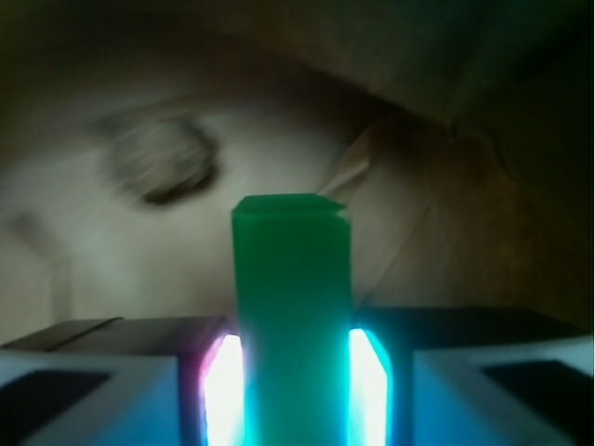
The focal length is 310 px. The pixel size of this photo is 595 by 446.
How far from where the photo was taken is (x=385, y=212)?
12.5cm

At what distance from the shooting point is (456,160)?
0.12 metres

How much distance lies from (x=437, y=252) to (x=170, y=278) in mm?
110

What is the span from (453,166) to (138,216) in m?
0.13

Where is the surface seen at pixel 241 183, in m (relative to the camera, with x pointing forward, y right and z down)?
(0.119, -0.016, -0.017)

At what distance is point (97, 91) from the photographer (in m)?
0.11

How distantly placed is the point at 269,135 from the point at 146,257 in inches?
2.64

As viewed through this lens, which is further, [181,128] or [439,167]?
[439,167]

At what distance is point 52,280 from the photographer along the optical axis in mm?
114

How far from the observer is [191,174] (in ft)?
0.33

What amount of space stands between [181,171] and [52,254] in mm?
66

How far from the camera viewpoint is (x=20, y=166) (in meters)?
0.11

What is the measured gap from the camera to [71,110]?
107 millimetres

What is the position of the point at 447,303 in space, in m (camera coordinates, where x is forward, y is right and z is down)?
(0.129, 0.071, 0.033)

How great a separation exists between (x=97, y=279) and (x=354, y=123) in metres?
0.12

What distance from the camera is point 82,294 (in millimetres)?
116

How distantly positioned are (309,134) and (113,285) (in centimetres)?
9.7

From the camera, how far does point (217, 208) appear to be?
11.9 centimetres

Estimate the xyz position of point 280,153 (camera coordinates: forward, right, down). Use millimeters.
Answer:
(120, -1, -29)

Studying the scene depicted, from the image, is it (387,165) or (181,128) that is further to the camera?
(387,165)
